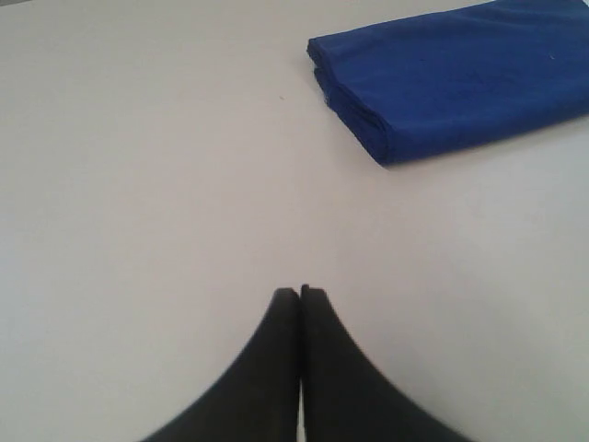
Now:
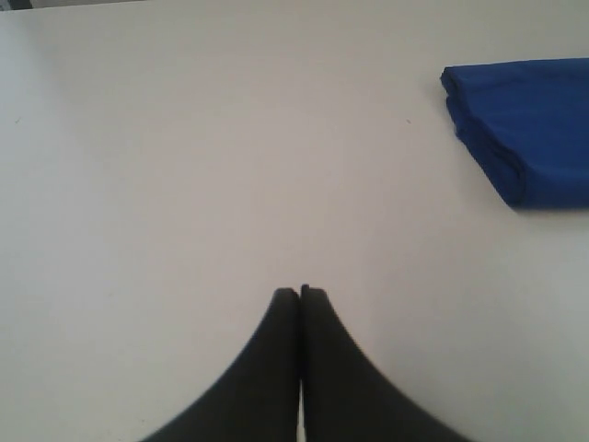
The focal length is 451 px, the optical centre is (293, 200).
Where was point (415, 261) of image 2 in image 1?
[300, 232]
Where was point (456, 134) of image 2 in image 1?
[327, 104]
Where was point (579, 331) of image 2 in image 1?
[446, 265]
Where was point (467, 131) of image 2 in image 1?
[336, 99]
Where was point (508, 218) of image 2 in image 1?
[379, 175]
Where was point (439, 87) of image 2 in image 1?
[307, 60]
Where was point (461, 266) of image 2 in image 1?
[341, 229]
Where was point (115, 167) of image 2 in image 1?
out of view
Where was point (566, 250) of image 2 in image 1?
[430, 195]
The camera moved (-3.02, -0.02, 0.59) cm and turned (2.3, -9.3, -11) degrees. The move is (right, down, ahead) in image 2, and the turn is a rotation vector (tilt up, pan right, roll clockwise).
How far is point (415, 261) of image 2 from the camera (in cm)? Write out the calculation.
In image 1: (300, 232)
Lens distortion: small
Corrected for the turn = (300, 232) rotated by (-2.3, 9.3, 11) degrees = (366, 259)
Parallax in x = 366 - 415 = -49 px
Pixels from centre = 366 - 293 = 73 px
Depth = (focal length × move right - pixels from centre × move ahead) / parallax = (451 × (-3.02) - 73 × 0.59) / (-49) = (-1362.02 - 43.07) / (-49) = -1405.09 / (-49) = 28.7 cm
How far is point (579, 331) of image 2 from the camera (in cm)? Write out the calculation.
In image 1: (446, 265)
Lens distortion: small
Corrected for the turn = (446, 265) rotated by (-2.3, 9.3, 11) degrees = (516, 326)
Parallax in x = 516 - 579 = -63 px
Pixels from centre = 516 - 293 = 223 px
Depth = (focal length × move right - pixels from centre × move ahead) / parallax = (451 × (-3.02) - 223 × 0.59) / (-63) = (-1362.02 - 131.57) / (-63) = -1493.59 / (-63) = 23.7 cm
